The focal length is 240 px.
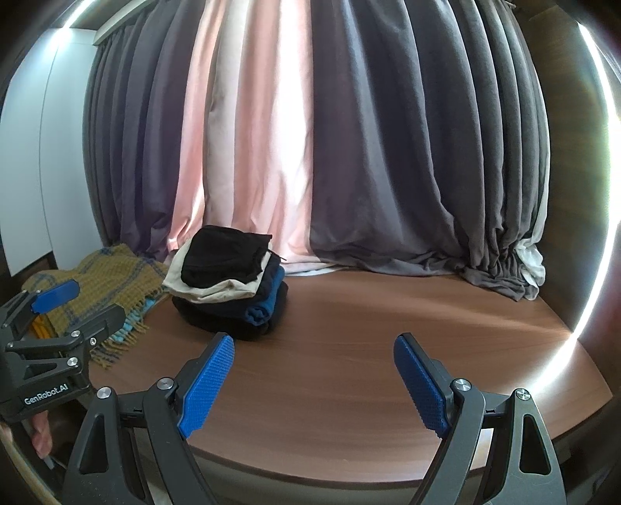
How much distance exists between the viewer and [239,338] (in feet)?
1.524

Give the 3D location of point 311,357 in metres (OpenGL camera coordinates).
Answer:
(-0.001, -0.163, -0.418)

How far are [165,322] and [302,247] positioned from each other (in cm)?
45.0

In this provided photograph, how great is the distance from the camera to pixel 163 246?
801mm

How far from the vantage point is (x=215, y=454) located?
0.766ft

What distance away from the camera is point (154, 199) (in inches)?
27.32

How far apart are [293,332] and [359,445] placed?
275mm

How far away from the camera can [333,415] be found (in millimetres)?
300

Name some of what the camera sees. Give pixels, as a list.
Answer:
- white wall [43, 155]

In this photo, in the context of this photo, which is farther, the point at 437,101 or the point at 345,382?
the point at 437,101

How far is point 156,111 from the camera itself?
0.553 metres

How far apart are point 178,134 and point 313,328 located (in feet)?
2.341

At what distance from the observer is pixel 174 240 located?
80.8 cm

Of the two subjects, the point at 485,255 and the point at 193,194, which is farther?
the point at 193,194

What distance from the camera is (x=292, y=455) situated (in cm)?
24.2

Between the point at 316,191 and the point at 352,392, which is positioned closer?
the point at 352,392

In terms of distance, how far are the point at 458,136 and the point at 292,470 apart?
0.761 metres

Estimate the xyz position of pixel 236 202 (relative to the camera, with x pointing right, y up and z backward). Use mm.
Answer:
(-226, 193, -675)
